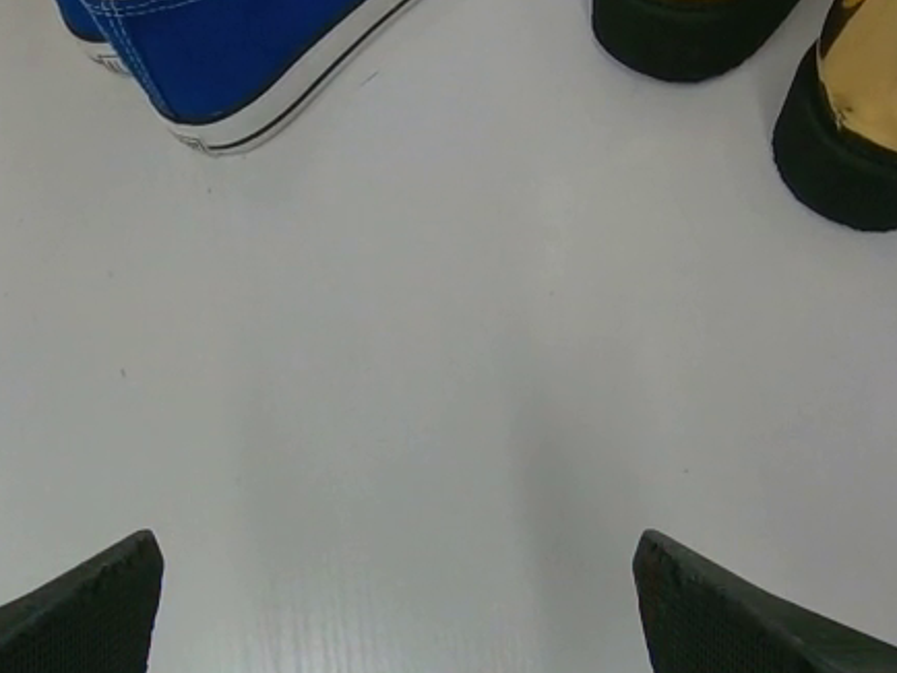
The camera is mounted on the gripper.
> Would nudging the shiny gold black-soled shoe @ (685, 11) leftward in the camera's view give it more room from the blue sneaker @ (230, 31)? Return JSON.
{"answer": "no"}
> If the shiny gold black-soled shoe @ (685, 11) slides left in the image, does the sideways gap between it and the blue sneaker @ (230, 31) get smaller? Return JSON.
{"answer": "yes"}
